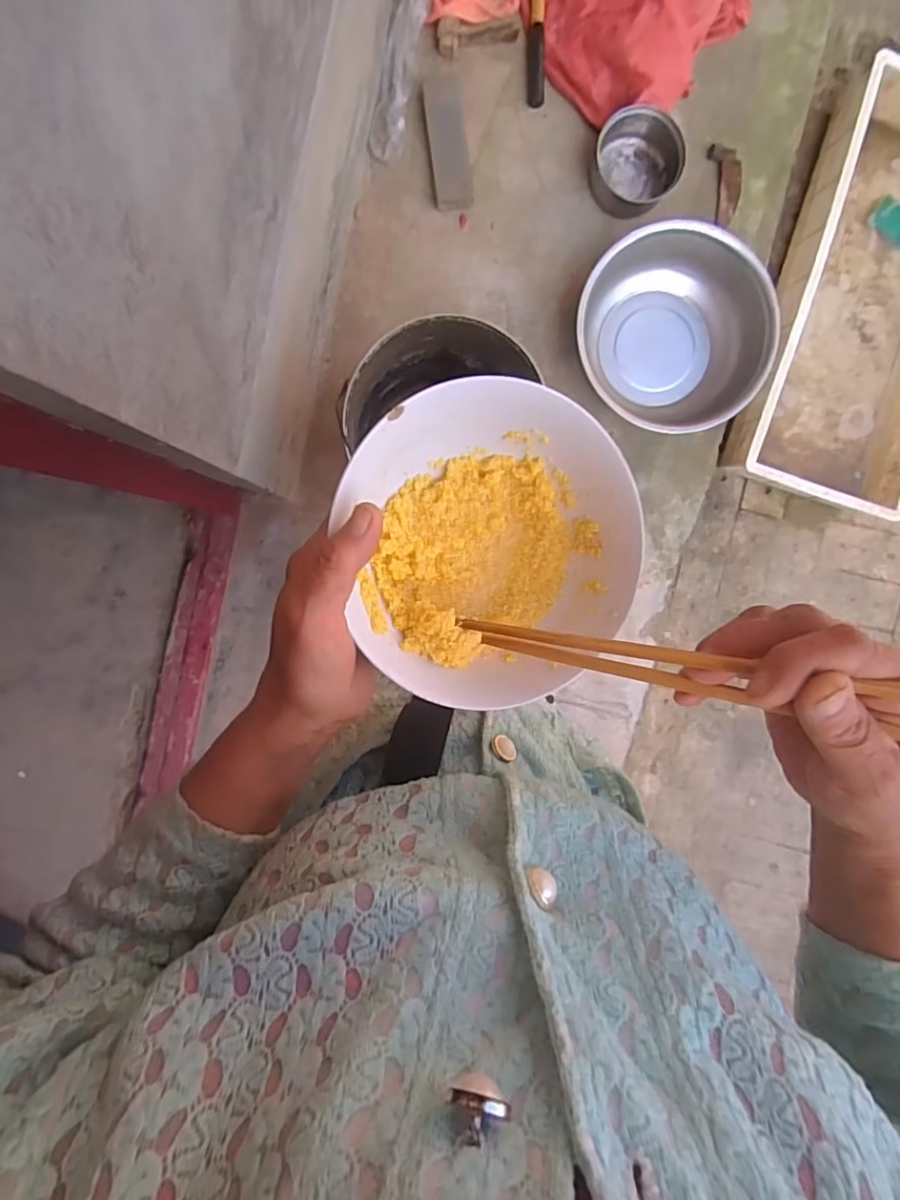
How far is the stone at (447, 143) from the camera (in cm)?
106.2
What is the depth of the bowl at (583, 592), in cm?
29.2
